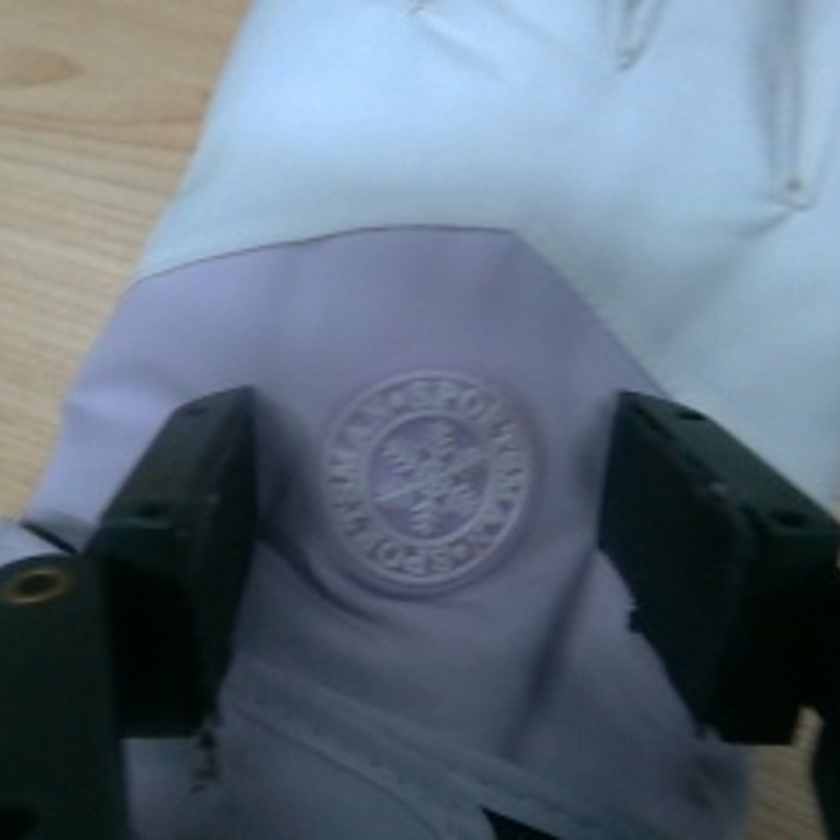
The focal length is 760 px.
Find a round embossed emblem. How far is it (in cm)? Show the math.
Pixel: (425, 477)
Edge pixels: (323, 481), (530, 481)
Span in the image = 530 - 323 = 207 px
Actual span ≈ 2.7 cm
Depth = focal length * actual span / span in the image = 760 * 2.7 / 207 = 9.9 cm
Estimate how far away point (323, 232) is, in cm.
11.4
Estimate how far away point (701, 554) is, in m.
0.072
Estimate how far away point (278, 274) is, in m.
0.111
